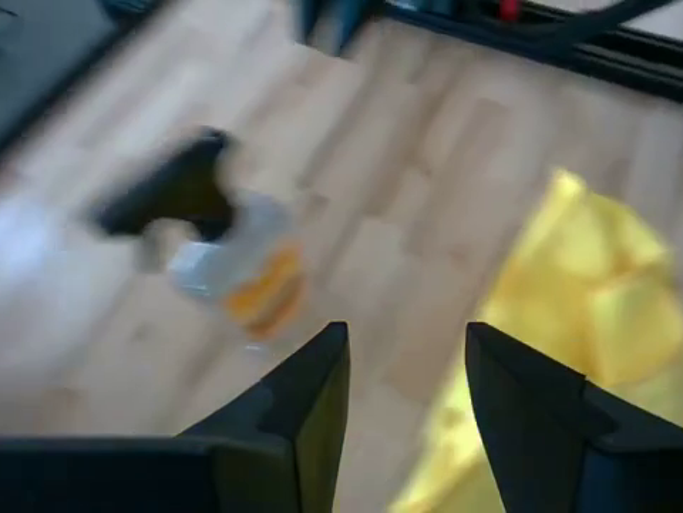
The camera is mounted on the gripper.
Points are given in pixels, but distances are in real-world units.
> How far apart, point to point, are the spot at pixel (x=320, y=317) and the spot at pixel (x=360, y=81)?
29.9cm
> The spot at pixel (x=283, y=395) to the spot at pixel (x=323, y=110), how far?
50.5cm
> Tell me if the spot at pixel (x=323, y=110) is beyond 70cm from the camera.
no
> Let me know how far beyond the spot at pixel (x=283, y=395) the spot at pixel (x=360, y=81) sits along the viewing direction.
48.5cm
